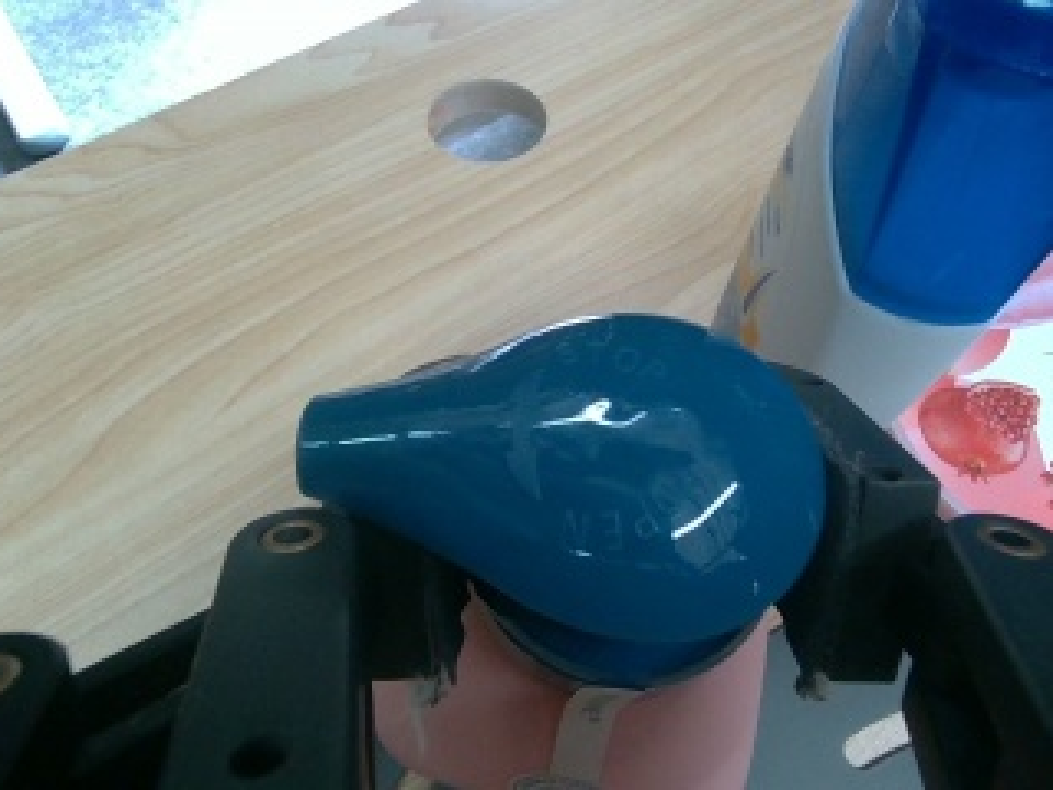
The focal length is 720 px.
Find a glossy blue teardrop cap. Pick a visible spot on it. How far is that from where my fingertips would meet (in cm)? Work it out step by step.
Where the fingertips would meet: pixel (603, 443), depth ≈ 11.4 cm
Glossy blue teardrop cap: pixel (593, 459), depth ≈ 7.4 cm
Forward = object depth - fingertip depth = 7.4 - 11.4 = -4.0 cm
Right of the fingertips ≈ -0.4 cm
Down from the fingertips ≈ -0.1 cm
Total distance = √(forward² + right² + down²) = √((-4.0)² + (-0.4)² + (-0.1)²) = 4.0 cm
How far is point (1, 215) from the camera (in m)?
0.268
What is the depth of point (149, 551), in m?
0.209
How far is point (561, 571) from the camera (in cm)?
7.4
